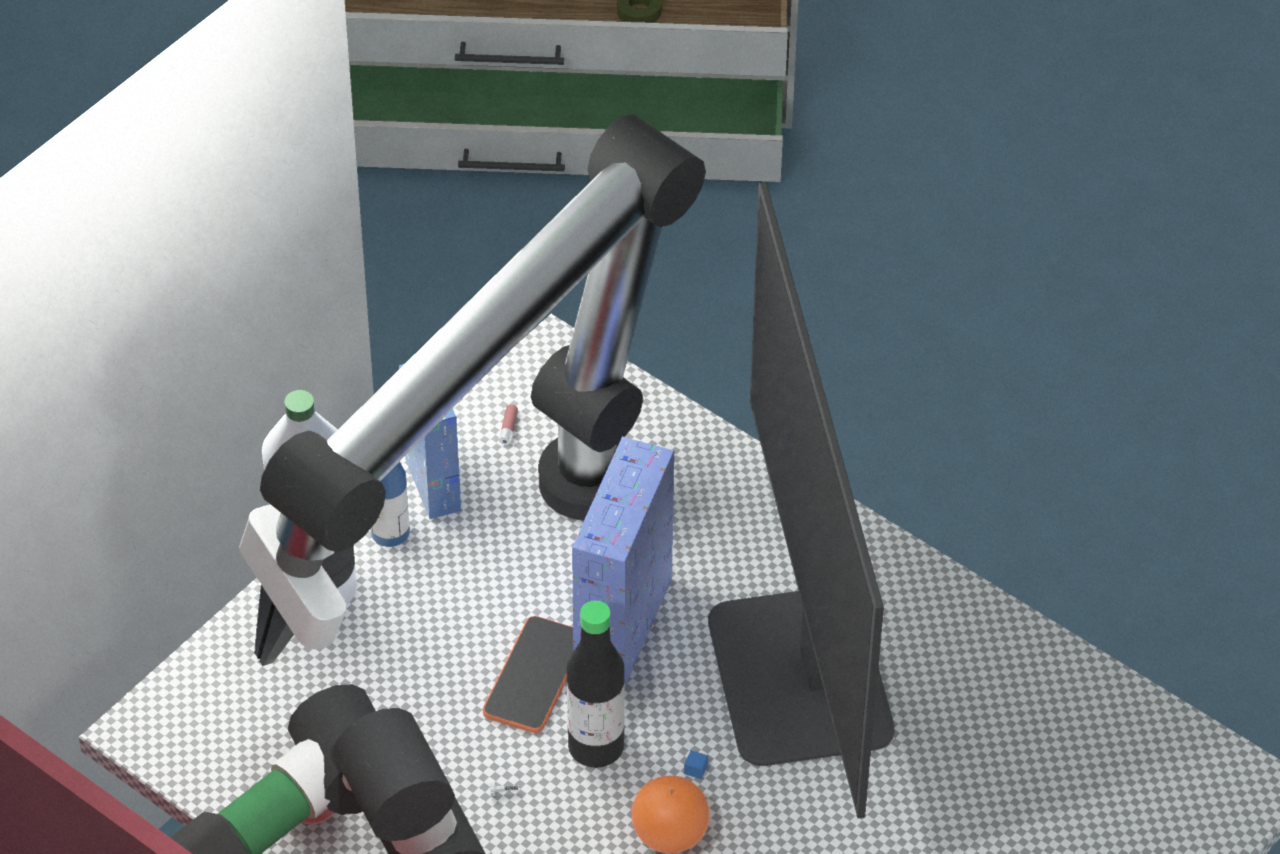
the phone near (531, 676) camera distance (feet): 13.3
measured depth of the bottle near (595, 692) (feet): 12.8
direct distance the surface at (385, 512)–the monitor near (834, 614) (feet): 2.0
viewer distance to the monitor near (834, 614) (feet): 12.4
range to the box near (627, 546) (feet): 12.8
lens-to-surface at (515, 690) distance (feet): 13.3
